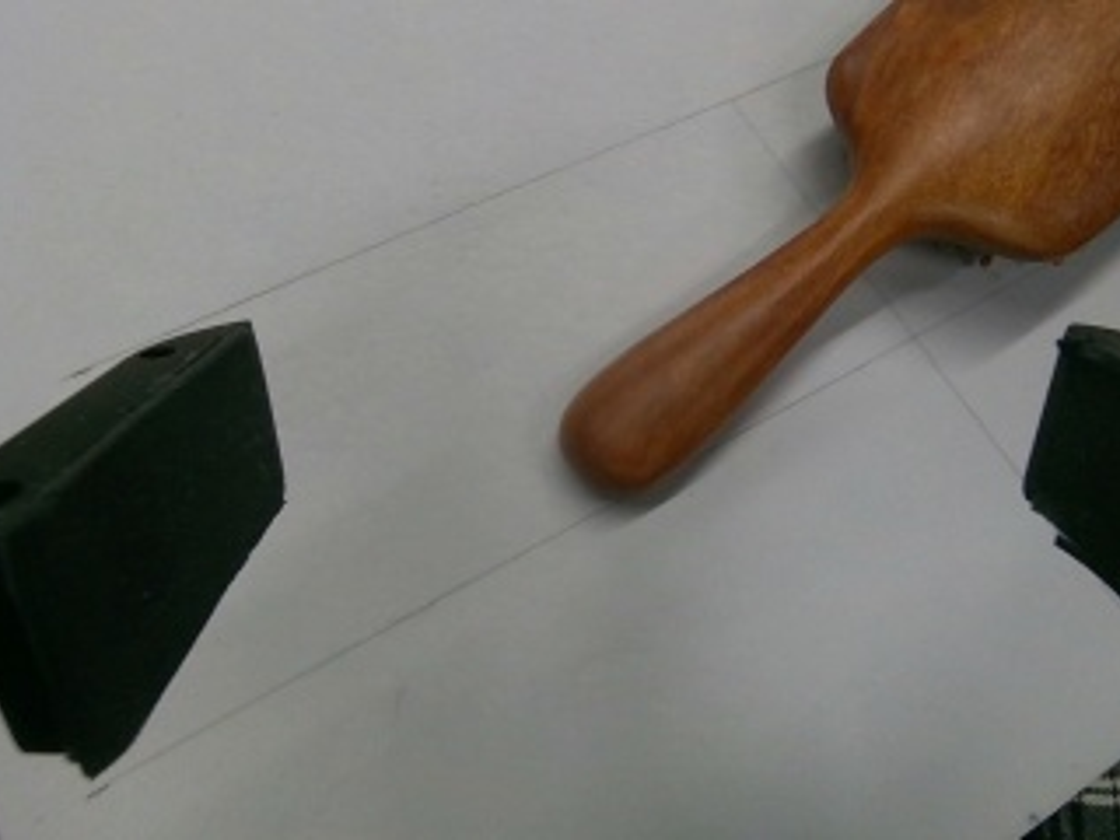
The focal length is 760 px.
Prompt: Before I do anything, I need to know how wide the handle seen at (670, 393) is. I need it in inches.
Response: 0.9 inches

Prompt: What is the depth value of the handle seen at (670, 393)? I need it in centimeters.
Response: 17.6 centimeters

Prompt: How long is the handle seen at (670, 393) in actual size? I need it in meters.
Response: 0.098 meters

